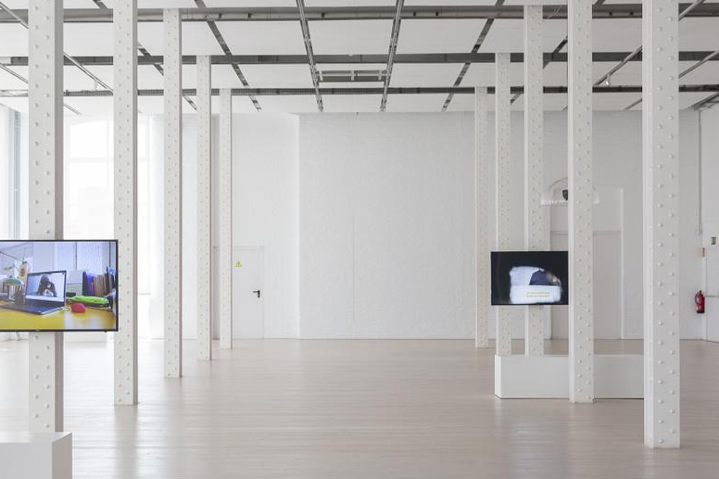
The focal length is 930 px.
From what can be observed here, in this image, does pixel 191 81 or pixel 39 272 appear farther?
pixel 191 81

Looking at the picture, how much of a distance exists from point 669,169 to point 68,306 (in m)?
5.15

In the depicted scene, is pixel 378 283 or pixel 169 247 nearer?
pixel 169 247

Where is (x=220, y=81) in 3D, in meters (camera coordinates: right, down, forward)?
(-3.00, -3.39, 20.00)

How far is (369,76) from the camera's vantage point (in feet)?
64.7

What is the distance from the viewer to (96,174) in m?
24.2

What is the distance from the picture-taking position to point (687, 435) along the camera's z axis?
9.03m

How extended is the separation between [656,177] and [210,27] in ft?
30.9

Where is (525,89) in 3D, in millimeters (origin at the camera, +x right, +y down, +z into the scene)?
(2424, -2189, 13579)

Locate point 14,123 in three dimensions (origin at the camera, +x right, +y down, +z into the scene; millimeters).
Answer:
(-8913, -2990, 23942)

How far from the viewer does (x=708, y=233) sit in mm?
22718

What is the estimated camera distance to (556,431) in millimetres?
9322

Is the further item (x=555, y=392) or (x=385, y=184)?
(x=385, y=184)

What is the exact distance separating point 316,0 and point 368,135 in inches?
411

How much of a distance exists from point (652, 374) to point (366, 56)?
10.9 metres

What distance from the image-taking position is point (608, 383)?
11.8m

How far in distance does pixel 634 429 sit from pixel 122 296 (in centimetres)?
658

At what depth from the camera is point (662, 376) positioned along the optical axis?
8207 mm

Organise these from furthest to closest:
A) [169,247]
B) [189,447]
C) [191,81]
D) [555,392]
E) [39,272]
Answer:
[191,81] → [169,247] → [555,392] → [189,447] → [39,272]

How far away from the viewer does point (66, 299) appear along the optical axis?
6584 mm

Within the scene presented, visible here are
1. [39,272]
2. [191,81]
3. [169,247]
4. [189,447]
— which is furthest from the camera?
[191,81]

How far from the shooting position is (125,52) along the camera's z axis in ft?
38.7

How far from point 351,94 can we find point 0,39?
8049 mm
